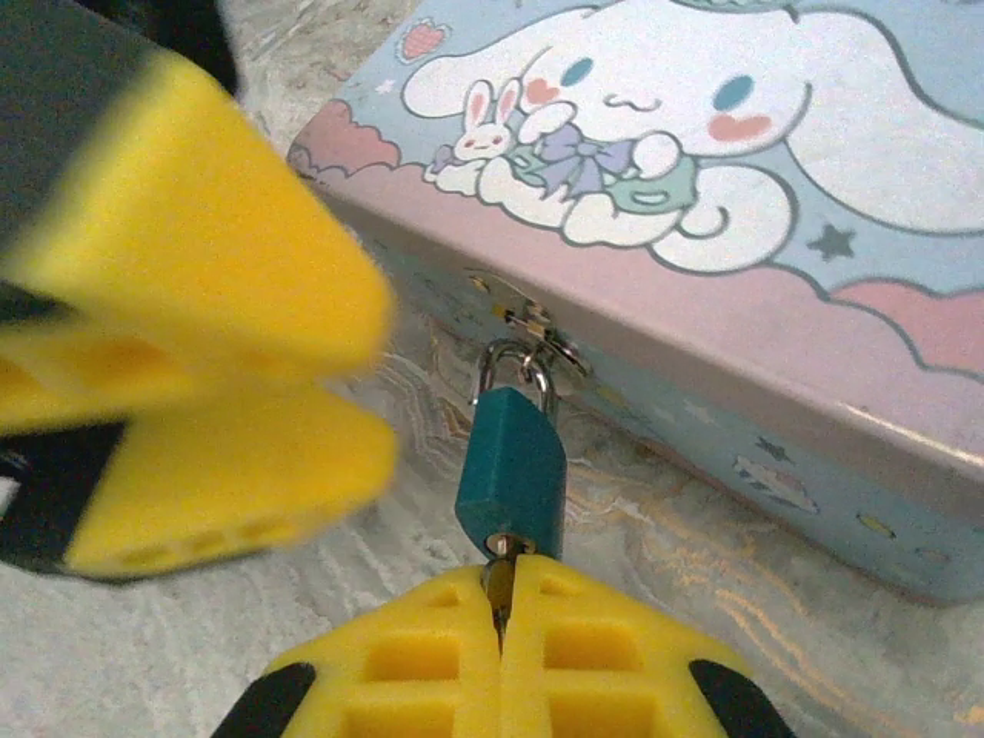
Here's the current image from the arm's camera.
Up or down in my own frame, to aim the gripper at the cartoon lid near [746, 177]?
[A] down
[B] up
B

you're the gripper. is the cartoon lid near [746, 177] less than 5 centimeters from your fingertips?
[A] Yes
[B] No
B

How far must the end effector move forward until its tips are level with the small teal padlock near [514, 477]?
0.009 meters

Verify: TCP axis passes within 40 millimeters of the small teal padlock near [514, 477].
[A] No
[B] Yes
B

